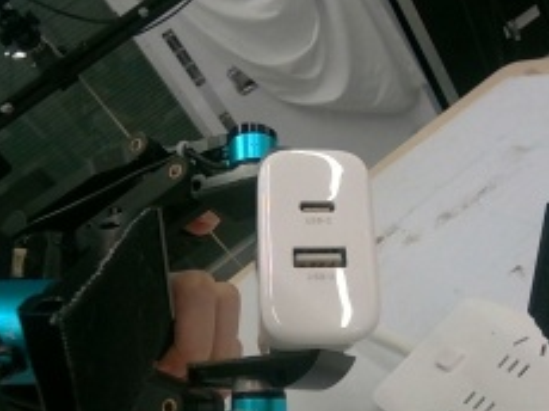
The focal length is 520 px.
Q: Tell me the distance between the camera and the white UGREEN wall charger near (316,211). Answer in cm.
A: 11.9
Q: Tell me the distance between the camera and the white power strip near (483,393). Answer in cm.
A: 24.6
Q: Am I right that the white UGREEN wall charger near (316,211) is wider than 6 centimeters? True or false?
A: False.
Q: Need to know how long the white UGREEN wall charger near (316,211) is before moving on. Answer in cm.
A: 4.6
